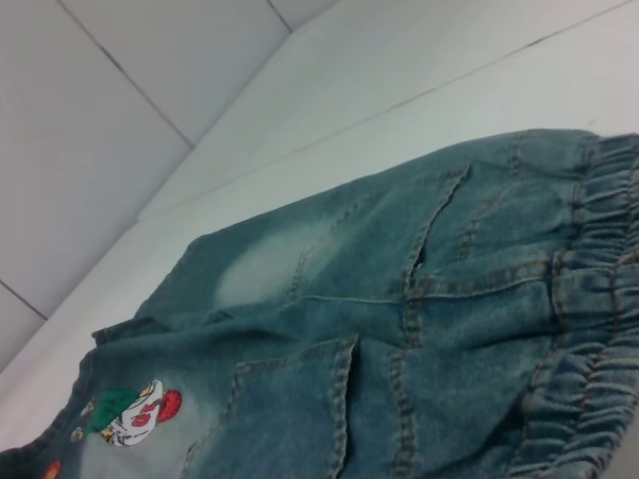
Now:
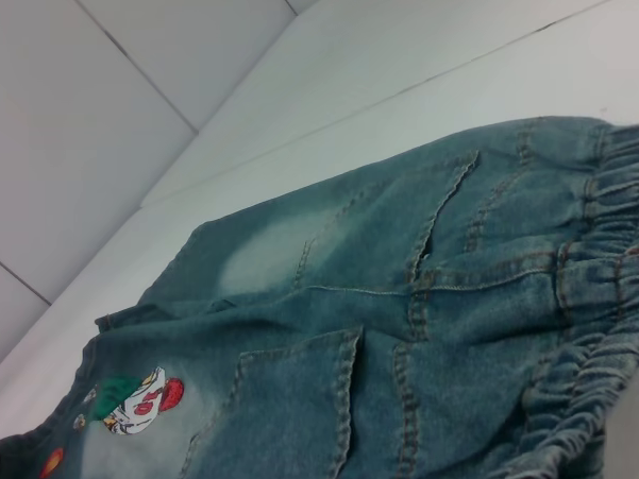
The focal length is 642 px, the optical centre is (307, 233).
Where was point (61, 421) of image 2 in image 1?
[58, 434]
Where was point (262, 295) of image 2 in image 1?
[258, 306]
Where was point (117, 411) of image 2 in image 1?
[114, 423]
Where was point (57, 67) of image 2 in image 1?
[54, 84]
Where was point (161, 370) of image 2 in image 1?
[158, 382]
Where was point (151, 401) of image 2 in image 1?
[148, 413]
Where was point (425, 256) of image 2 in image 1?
[419, 265]
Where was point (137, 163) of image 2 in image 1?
[133, 178]
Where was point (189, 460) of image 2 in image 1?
[187, 470]
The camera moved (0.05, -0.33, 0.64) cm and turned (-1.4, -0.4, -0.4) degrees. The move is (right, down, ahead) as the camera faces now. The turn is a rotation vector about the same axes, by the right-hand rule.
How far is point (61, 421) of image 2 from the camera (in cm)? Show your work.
In image 1: (58, 434)
Lens distortion: small
Without the rotation = (58, 434) rotated by (1.4, 0.4, 0.4) degrees = (64, 415)
Parallax in y = 415 - 421 = -6 px, too small to triangulate
Depth by eye ~ 58.4 cm
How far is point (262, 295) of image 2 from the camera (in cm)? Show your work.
In image 1: (258, 306)
Lens distortion: small
Without the rotation = (258, 306) rotated by (1.4, 0.4, 0.4) degrees = (262, 290)
Parallax in y = 290 - 295 = -5 px, too small to triangulate
Depth by eye ~ 48.1 cm
